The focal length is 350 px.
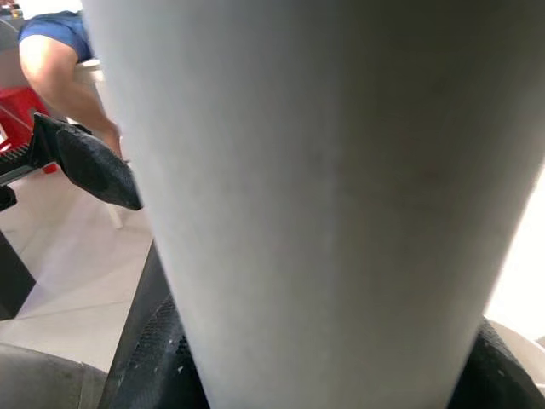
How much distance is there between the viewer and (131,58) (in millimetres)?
42

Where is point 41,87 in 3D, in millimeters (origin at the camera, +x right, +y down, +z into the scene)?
(-597, -294, 889)

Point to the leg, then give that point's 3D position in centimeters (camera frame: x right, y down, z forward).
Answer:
[315, 197], at (0.5, -0.1, 4.4)

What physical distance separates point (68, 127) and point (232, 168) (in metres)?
0.16

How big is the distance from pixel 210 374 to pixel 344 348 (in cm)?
2.4

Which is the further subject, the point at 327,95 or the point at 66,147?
the point at 66,147

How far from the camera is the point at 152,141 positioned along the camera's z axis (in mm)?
46

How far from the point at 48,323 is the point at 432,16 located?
1061 millimetres

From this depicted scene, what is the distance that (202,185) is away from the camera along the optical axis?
0.05 metres

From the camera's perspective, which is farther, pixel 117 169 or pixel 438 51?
pixel 117 169

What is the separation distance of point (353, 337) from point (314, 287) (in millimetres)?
12

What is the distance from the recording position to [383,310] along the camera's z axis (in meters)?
0.05

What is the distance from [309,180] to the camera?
0.04 m

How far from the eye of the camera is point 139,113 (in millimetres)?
45

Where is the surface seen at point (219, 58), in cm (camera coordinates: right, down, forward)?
(-0.6, -1.6, 3.8)

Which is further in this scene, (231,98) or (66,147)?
(66,147)

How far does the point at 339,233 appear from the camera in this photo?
0.05 metres

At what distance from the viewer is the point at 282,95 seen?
0.128 feet
